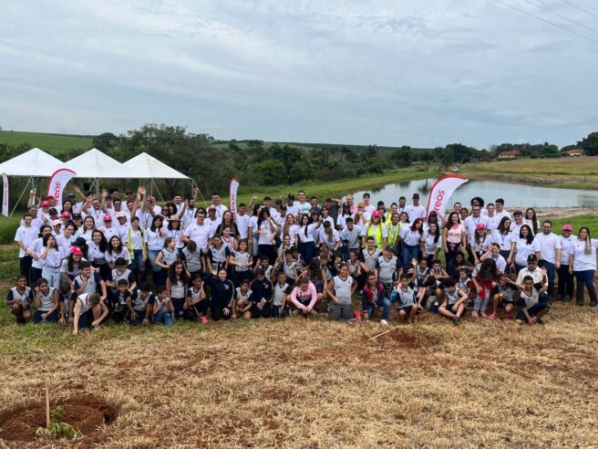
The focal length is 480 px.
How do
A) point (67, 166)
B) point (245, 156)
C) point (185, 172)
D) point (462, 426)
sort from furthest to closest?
point (245, 156)
point (185, 172)
point (67, 166)
point (462, 426)

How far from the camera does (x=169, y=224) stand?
901 cm

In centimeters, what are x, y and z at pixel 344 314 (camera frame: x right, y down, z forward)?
(78, 155, 821)

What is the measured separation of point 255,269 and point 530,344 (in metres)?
4.60

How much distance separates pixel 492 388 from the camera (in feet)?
17.9

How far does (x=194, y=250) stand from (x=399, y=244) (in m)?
4.07

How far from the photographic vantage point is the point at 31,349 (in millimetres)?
6571

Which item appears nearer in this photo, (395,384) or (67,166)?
(395,384)

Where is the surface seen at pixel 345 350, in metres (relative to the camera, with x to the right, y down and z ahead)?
(0.66, 1.77, 6.68)

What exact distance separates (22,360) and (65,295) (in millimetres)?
1608

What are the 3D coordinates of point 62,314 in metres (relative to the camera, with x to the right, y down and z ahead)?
(-3.78, 1.44, 7.67)

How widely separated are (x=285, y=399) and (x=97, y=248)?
15.7 feet

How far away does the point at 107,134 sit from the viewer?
39.8 metres

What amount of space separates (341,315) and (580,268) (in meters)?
4.63

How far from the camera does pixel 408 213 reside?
10.3m

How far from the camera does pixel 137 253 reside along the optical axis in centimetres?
889

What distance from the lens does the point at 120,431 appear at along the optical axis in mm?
4554

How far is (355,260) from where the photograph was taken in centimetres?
905

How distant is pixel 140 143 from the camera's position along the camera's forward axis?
103 feet

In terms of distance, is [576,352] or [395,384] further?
[576,352]

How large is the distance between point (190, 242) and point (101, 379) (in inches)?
132

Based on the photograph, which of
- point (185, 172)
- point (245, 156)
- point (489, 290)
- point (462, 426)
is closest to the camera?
point (462, 426)

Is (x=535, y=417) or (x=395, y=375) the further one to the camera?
(x=395, y=375)
